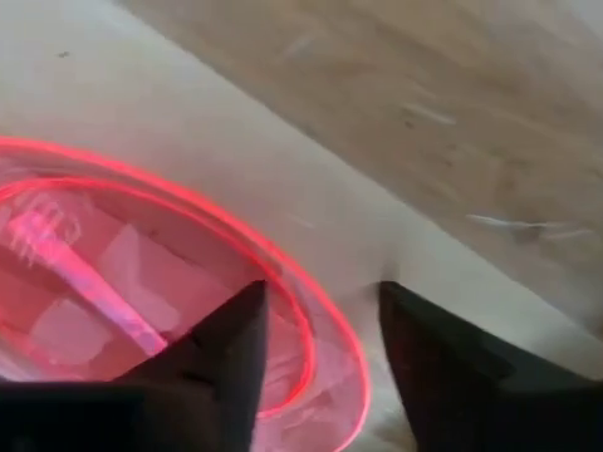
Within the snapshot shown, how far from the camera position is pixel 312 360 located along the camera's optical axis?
12.9cm

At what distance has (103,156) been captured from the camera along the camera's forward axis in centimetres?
9.3

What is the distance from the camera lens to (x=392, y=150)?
0.275 ft

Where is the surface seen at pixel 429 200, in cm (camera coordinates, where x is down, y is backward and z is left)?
(-0.6, -8.9, -2.8)

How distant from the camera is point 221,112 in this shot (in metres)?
0.083

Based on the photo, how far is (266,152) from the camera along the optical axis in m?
0.087

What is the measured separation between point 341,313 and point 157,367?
62 mm

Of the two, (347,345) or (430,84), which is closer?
(430,84)

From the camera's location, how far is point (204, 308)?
0.398 ft

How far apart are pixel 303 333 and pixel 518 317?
0.058 metres

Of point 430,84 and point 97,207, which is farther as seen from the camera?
point 97,207

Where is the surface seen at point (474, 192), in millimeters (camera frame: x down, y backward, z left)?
(-7, -87, -37)

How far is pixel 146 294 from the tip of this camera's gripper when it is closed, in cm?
5.6

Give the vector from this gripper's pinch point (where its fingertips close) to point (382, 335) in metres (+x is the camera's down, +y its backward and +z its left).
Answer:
(0.012, -0.004, -0.014)

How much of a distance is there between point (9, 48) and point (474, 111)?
9.3cm

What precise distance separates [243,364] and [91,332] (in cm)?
8.9

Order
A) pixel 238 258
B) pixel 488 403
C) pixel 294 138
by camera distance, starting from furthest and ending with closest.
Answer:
pixel 238 258 → pixel 294 138 → pixel 488 403

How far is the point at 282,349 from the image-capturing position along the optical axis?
128 mm

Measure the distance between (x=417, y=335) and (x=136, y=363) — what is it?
106mm

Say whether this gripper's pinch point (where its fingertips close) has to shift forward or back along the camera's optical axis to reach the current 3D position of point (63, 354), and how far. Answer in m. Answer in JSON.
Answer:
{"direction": "forward", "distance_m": 0.039}

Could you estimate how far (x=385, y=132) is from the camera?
8.2cm

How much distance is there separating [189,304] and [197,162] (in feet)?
0.162

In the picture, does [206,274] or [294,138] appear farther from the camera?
[206,274]

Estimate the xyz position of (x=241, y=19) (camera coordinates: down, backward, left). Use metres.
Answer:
(-0.037, -0.073, 0.011)

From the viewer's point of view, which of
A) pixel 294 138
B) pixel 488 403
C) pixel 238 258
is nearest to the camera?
pixel 488 403

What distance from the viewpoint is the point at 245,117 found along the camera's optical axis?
8.3cm

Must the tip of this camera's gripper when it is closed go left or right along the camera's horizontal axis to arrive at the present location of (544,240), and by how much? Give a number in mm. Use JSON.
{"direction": "right", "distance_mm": 46}
